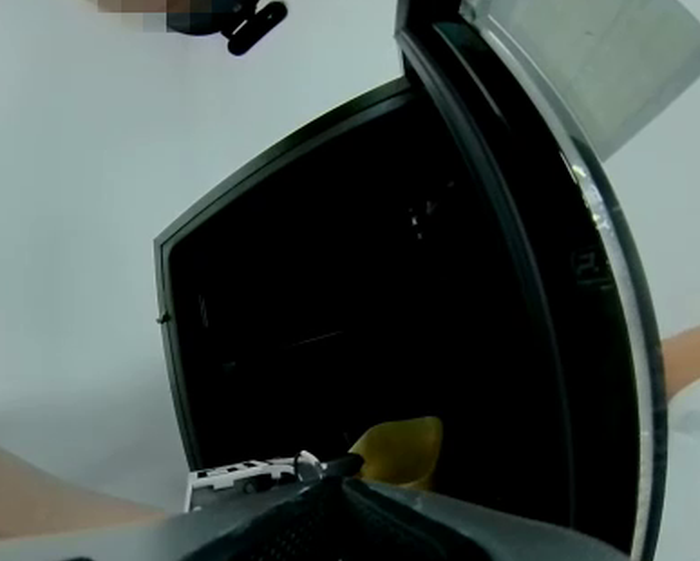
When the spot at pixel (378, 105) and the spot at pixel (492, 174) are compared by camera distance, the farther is the spot at pixel (378, 105).
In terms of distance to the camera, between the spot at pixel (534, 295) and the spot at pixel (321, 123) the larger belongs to the spot at pixel (321, 123).
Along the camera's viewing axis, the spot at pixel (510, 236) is 110mm out.
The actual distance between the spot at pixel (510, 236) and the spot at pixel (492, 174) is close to 29mm.
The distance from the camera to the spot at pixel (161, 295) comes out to 290mm.
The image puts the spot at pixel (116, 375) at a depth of 443mm.
